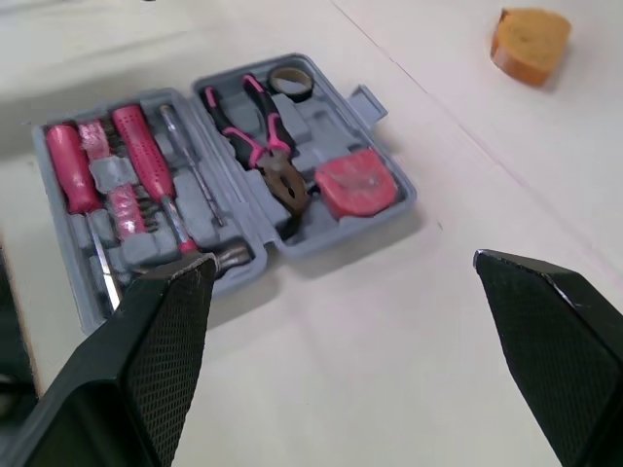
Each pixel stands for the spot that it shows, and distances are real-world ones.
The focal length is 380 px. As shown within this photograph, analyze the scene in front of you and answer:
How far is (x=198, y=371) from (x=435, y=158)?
309 millimetres

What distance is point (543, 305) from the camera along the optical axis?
0.07 m

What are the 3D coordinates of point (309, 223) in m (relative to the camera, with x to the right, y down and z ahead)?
(-0.002, -0.007, 0.286)

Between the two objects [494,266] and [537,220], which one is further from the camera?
[537,220]

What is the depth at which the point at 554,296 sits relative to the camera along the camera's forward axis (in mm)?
71

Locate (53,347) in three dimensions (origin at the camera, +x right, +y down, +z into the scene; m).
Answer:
(-0.161, 0.072, 0.236)

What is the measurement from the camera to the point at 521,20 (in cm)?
44.3

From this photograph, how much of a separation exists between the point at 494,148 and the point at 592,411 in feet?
1.12

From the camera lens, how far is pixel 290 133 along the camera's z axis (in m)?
0.33

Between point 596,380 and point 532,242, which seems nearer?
point 596,380

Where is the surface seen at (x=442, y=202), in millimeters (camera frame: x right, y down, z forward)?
(108, -25, 317)

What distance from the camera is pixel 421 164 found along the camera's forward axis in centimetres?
33.8

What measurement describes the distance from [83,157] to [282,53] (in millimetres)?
226

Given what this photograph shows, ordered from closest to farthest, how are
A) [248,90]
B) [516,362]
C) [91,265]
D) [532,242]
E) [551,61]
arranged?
[516,362], [91,265], [532,242], [248,90], [551,61]

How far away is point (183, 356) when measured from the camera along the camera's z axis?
77mm

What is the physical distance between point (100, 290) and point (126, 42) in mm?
282

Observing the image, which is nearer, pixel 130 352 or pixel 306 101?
pixel 130 352

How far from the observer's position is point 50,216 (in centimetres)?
28.4

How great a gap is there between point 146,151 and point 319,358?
0.686ft

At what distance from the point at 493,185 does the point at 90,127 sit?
1.139ft

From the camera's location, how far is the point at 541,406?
7.5 cm

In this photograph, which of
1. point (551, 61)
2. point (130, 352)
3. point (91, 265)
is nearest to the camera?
point (130, 352)

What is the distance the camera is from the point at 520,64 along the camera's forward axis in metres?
0.41
